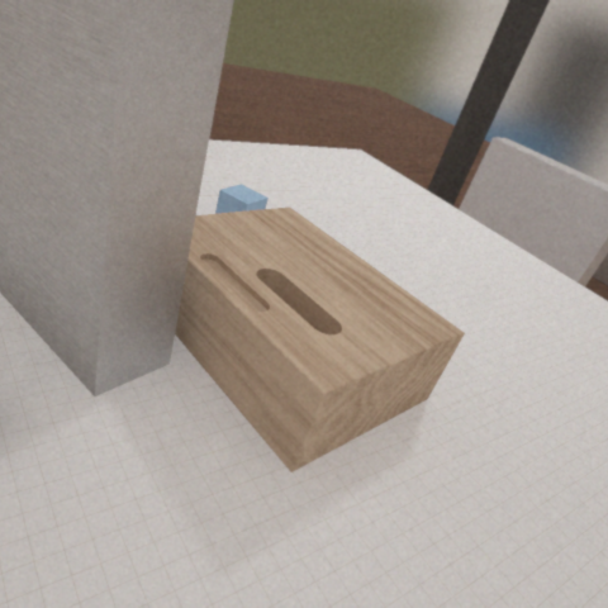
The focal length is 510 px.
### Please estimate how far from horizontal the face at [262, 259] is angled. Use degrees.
0°

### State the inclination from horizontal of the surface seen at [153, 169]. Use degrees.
90°

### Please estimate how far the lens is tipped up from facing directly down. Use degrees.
59°

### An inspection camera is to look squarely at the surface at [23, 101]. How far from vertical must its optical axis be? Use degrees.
90°

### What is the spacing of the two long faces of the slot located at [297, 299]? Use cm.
1.6 centimeters

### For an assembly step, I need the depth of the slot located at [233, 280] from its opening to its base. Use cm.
0.3 centimeters

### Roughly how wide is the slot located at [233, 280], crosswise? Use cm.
1.0 centimeters

